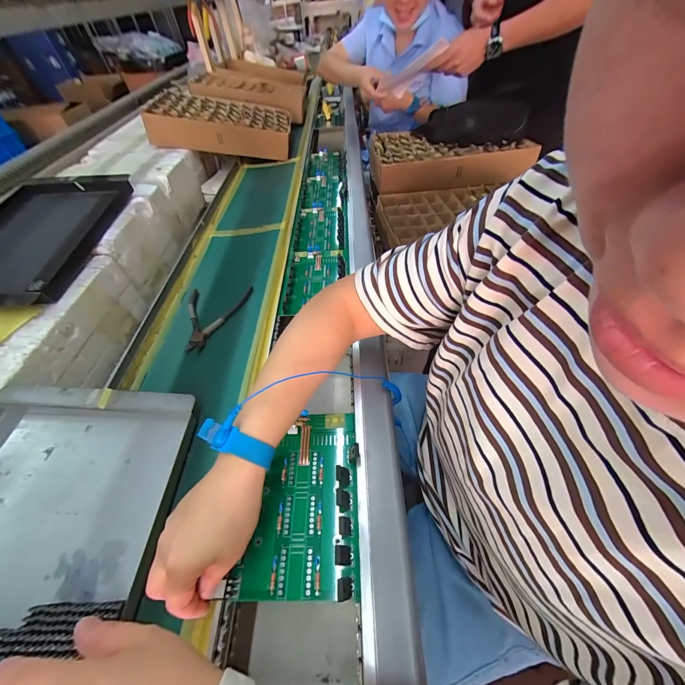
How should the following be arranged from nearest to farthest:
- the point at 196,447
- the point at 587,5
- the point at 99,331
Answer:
1. the point at 196,447
2. the point at 99,331
3. the point at 587,5

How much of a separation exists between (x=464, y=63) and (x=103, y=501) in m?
1.165

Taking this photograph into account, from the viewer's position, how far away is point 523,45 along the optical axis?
723 mm

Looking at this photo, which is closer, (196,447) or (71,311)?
(196,447)

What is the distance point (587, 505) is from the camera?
0.550 feet

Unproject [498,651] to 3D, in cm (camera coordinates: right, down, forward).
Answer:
(18.1, 35.7, 33.3)

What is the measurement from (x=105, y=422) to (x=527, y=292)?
46.5 cm

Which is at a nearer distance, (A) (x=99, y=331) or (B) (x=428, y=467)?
(B) (x=428, y=467)

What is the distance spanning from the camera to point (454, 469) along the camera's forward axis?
278 mm

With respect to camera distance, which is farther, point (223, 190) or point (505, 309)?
point (223, 190)

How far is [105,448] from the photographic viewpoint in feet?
1.092

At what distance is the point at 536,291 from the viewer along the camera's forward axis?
0.694 ft

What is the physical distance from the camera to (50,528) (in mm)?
285

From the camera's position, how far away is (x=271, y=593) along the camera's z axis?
26.5cm

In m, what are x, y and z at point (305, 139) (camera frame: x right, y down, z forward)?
(-0.137, -0.763, 1.085)

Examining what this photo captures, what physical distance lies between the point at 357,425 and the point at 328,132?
50.64 inches

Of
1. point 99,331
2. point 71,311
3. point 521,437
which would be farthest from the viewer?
point 99,331

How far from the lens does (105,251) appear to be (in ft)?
1.714

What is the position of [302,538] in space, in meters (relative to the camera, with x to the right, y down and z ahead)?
(-0.040, 0.198, 0.291)

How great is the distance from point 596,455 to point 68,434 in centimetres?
50.5

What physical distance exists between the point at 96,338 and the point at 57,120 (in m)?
1.970

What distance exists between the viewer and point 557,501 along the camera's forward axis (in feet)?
0.592

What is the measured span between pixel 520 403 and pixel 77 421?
478 millimetres
